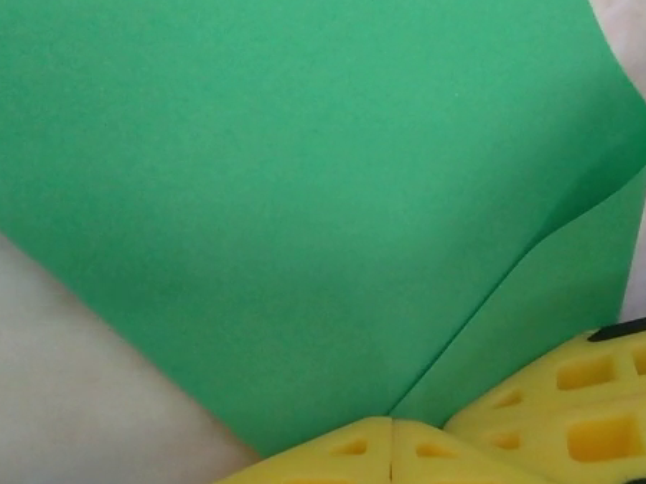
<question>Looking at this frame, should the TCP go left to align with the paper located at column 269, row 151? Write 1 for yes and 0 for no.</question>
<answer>1</answer>
